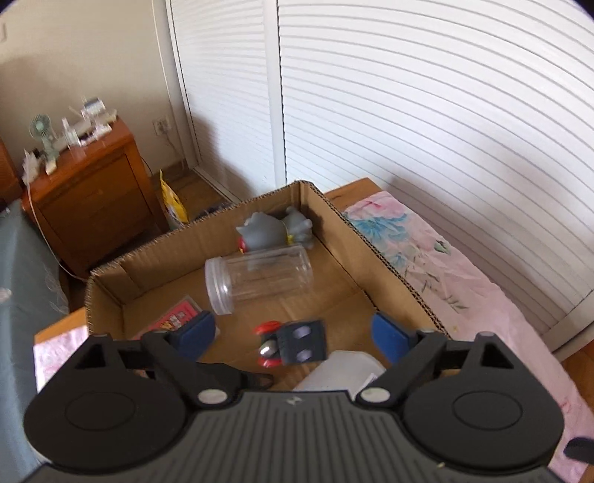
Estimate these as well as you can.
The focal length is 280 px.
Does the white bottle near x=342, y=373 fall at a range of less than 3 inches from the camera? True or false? False.
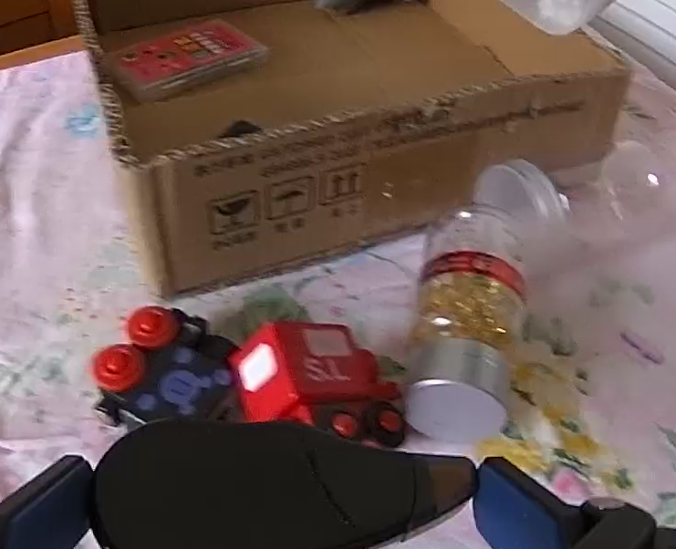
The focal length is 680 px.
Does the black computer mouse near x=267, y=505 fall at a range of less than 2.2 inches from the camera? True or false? False.
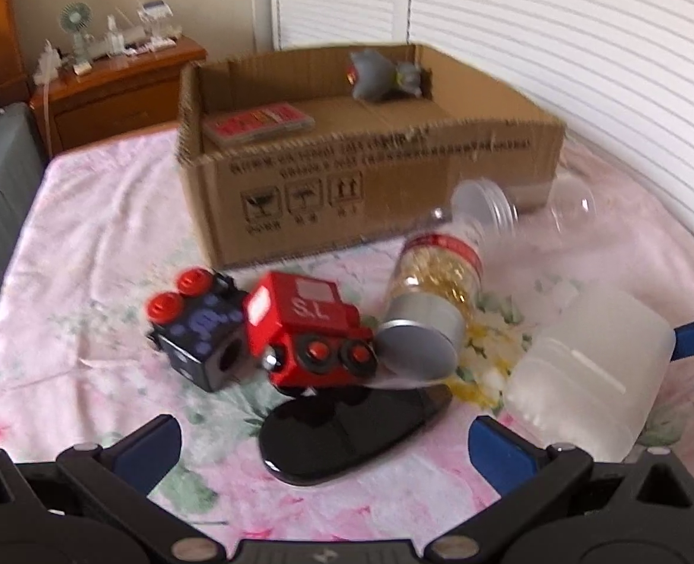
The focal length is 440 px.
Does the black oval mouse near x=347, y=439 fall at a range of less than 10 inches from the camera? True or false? True.
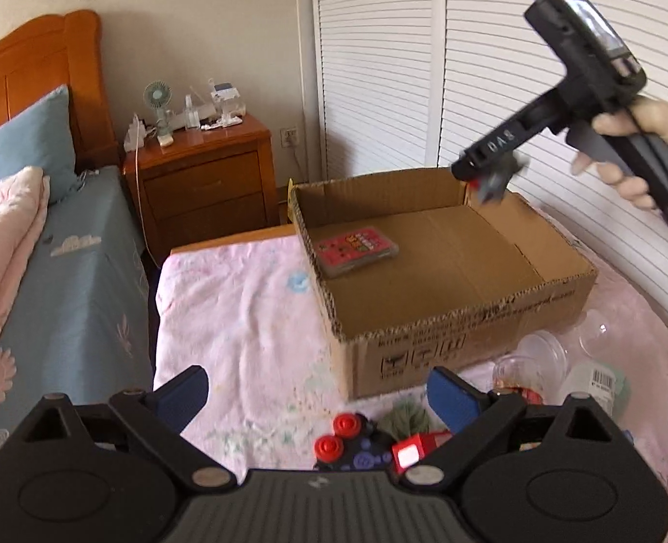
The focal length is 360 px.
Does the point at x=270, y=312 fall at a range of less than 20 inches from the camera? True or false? True.
